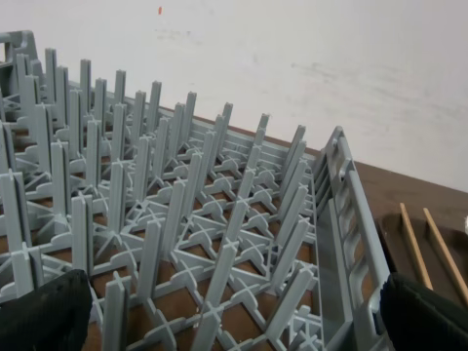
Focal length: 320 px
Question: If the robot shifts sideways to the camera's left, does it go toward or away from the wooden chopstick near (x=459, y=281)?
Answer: away from

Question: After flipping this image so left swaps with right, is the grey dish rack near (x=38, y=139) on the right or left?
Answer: right

